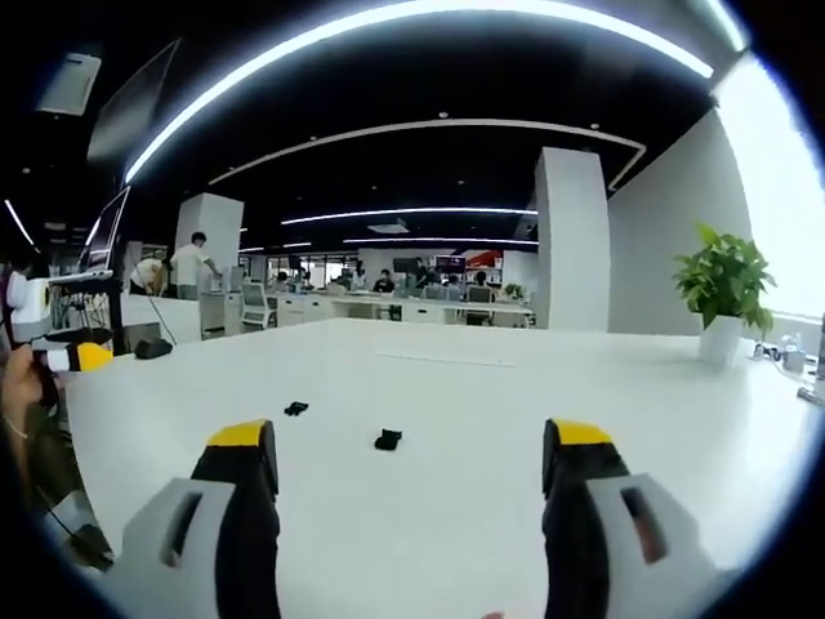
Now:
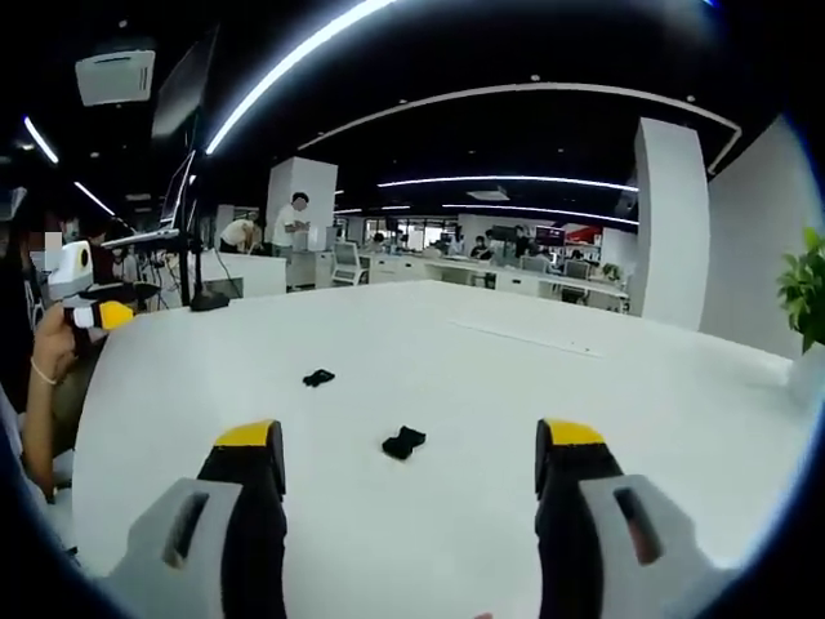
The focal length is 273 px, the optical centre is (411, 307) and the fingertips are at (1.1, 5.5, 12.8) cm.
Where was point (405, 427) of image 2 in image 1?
[384, 429]
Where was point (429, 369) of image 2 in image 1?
[379, 392]
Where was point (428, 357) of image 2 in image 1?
[373, 384]
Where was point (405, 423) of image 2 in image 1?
[383, 427]
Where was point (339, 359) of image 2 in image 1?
[302, 392]
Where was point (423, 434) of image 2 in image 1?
[399, 433]
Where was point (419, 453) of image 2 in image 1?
[401, 447]
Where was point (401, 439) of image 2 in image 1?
[385, 438]
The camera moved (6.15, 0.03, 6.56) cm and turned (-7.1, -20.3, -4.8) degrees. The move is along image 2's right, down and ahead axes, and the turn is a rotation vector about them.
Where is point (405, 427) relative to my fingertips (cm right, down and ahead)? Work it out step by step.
Same point in image 1: (384, 429)
Lens distortion: small
Corrected for the turn = (384, 429) rotated by (7.1, 20.3, 4.8) degrees = (473, 394)
Shift in x = 473 - 405 = 68 px
Pixels from centre = 473 - 411 = 62 px
Depth = (focal length * move right - pixels from centre * move ahead) / shift = (273 * 6.15 - 62 * 6.56) / 68 = (1678.95 - 406.72) / 68 = 1272.23 / 68 = 18.7 cm
Right of the camera ≈ -0.4 cm
Down from the camera ≈ 8.8 cm
From the fingertips = (right, down, depth) - fingertips = (-0.4, 8.8, 18.7) - (1.1, 5.5, 12.8) = (-1.5, 3.3, 5.9) cm
Is that point where the fingertips would close? no
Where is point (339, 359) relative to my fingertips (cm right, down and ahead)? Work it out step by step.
Same point in image 1: (302, 392)
Lens distortion: too large to triangulate
Estimated depth ≈ 32.6 cm
Right of the camera ≈ -8.9 cm
Down from the camera ≈ 6.4 cm
From the fingertips = (right, down, depth) - fingertips = (-8.9, 6.4, 32.6) - (1.1, 5.5, 12.8) = (-10.0, 0.9, 19.8) cm
Is that point where the fingertips would close? no
